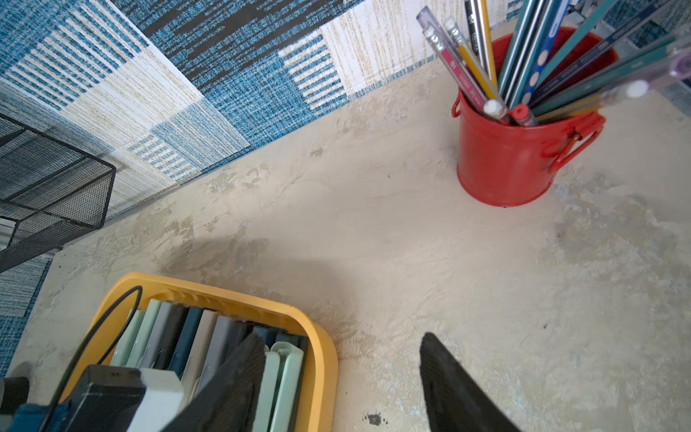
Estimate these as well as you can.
[INFO] pixel (479, 66) distance from viewpoint: 19 centimeters
[INFO] spatial distance pixel (556, 234) to pixel (592, 287): 5 centimeters
[INFO] closest to lens, pixel (347, 415) or pixel (305, 116): pixel (347, 415)
[INFO] estimated depth of pixel (214, 27): 32 centimeters
[INFO] farther of pixel (556, 234) and pixel (145, 54): pixel (145, 54)
[INFO] pixel (592, 287) z-depth: 21 centimeters
